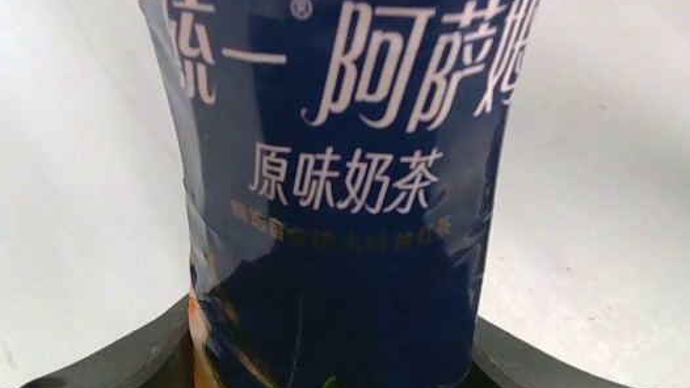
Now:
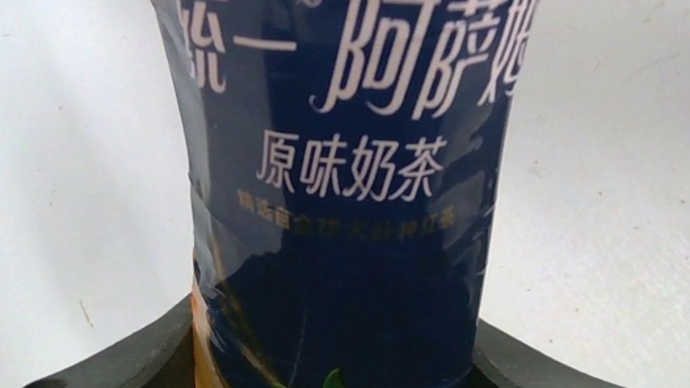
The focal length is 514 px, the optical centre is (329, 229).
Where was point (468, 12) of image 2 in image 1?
moved
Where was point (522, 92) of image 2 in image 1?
hidden
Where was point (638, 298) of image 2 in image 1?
hidden
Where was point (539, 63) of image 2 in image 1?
hidden
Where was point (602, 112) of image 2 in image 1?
[505, 186]
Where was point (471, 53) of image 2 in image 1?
moved
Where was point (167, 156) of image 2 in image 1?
[101, 201]
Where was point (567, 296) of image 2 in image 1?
hidden
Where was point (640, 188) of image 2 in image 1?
[535, 256]
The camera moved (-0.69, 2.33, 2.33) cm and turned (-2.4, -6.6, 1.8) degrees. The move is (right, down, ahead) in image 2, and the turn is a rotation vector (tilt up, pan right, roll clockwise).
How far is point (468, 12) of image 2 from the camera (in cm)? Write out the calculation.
Same point in image 1: it moved, so can't triangulate
Depth by eye ≈ 5.6 cm
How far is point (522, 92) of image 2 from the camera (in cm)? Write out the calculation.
Same point in image 1: hidden, so can't triangulate
Depth by eye ≈ 32.7 cm
